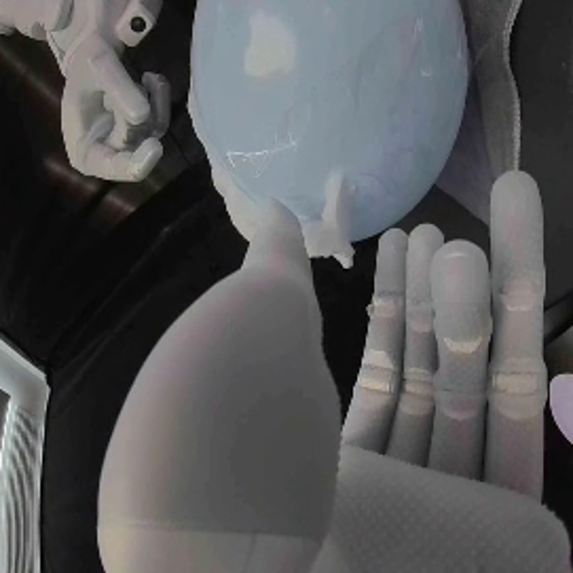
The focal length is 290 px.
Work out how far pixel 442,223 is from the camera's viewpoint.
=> 26.8 cm or so.
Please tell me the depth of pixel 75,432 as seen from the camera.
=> 105.6 cm.
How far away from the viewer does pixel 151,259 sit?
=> The camera is 130.8 cm from pixel 151,259.
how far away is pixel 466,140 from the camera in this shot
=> 19.0 cm or so.
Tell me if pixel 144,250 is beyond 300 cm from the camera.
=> no
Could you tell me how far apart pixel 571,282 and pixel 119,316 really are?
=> Approximately 149.5 cm.
